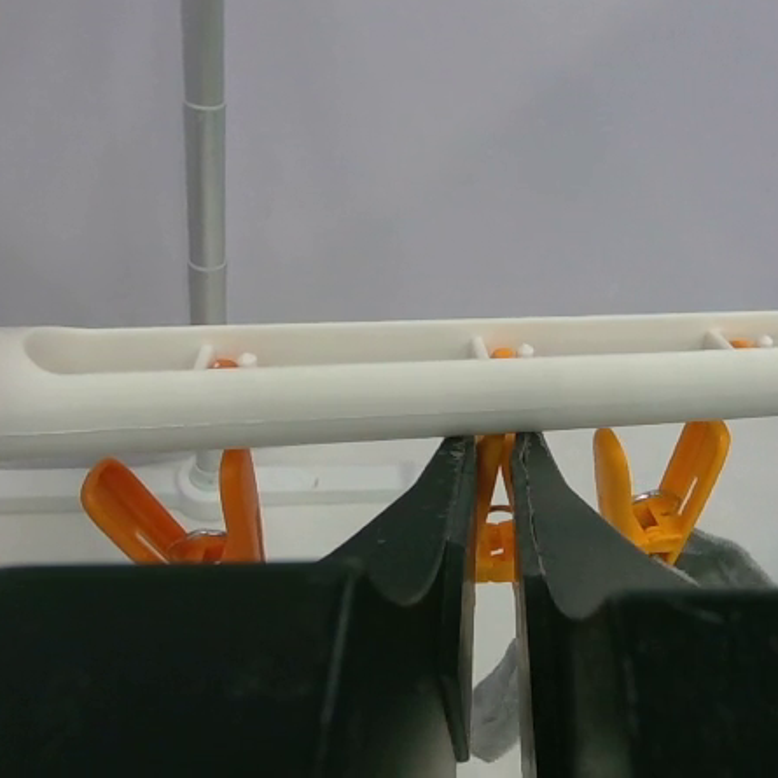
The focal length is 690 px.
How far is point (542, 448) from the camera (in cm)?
12.8
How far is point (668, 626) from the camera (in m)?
0.034
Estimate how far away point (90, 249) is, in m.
0.465
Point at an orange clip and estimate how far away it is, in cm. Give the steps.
Location: (658, 523)
Edges: (597, 497), (711, 491)
Size in pixels = √((711 − 597)² + (497 − 491)²) = 114 px
True size ≈ 2.8 cm
Depth = focal length × true size ÷ size in pixels = 690 × 2.8 ÷ 114 = 16.9 cm
